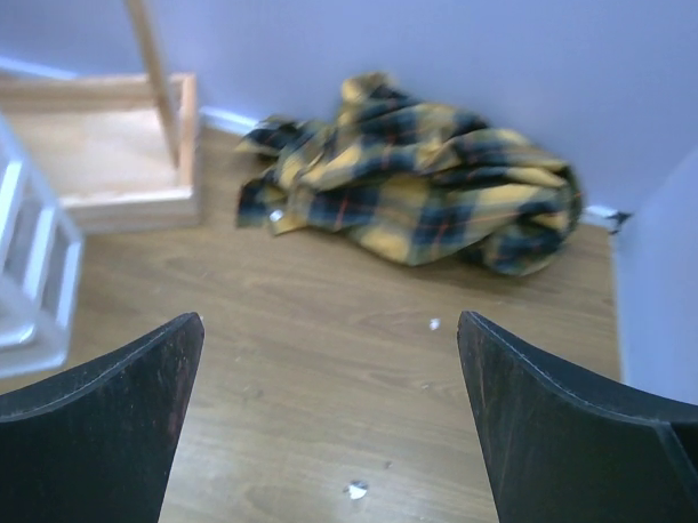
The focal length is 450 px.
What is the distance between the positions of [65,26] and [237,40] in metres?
0.263

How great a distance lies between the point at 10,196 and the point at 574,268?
0.627 meters

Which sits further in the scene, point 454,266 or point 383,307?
point 454,266

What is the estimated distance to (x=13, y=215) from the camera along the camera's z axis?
37.2cm

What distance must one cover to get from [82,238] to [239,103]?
0.974 feet

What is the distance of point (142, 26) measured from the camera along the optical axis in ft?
1.445

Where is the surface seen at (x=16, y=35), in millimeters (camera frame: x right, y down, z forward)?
(-499, -338, 664)

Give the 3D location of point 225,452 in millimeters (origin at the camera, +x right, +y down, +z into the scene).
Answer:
(-118, 183, 425)

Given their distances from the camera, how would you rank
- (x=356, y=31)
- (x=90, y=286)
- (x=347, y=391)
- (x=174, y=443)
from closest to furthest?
(x=174, y=443) < (x=347, y=391) < (x=90, y=286) < (x=356, y=31)

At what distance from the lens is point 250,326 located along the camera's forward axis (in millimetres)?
499

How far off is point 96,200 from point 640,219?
70.5 centimetres

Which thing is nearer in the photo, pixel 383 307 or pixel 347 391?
pixel 347 391

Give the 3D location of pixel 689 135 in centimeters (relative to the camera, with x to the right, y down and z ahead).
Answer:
(41.5, -15.4, 54.4)

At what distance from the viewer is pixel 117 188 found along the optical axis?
0.579 m

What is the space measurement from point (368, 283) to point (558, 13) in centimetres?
35.9

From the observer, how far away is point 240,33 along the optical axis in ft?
1.908

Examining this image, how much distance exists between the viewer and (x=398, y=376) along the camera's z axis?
0.484m

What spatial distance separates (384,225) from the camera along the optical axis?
1.765ft

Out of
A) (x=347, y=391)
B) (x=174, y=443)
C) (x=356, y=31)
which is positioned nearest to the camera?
(x=174, y=443)

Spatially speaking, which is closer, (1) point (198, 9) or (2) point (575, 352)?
(2) point (575, 352)

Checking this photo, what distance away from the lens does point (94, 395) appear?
0.086 meters

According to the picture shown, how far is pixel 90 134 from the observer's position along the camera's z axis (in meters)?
0.628

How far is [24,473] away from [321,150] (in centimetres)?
56.0
